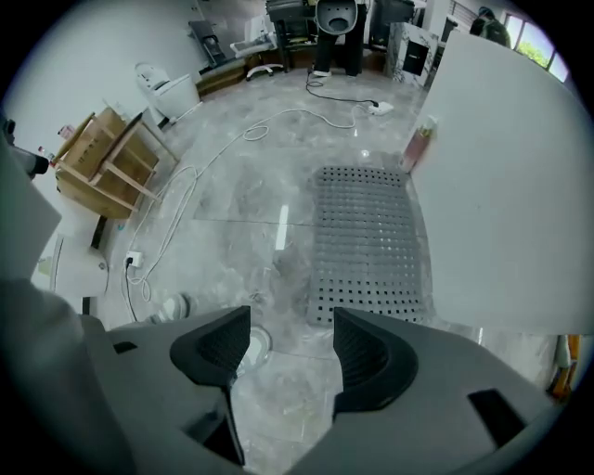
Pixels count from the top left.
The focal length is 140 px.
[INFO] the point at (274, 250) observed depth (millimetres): 444
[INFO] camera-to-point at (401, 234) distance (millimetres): 405
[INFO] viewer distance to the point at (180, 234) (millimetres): 521
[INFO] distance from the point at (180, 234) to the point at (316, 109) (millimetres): 1017
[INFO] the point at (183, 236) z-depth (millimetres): 516
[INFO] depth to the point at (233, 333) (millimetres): 68
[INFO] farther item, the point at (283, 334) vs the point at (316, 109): point at (316, 109)
